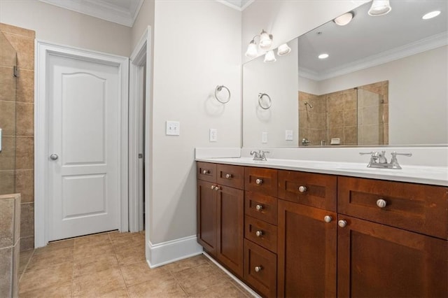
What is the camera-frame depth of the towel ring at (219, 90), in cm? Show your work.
Opposite edges: (222, 84), (222, 104)
Actual size across the line of sight ≈ 19.1 cm
Size in the image = 104 - 84 = 20 px
Focal length ≈ 230 px
Distance from the camera = focal length * actual size / size in the image = 230 * 19.1 / 20 = 219.7 cm
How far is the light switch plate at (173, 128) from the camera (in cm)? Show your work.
Opposite edges: (172, 120), (172, 135)
Actual size across the line of sight ≈ 13.0 cm
Size in the image = 135 - 120 = 15 px
Distance from the camera = focal length * actual size / size in the image = 230 * 13.0 / 15 = 199.3 cm
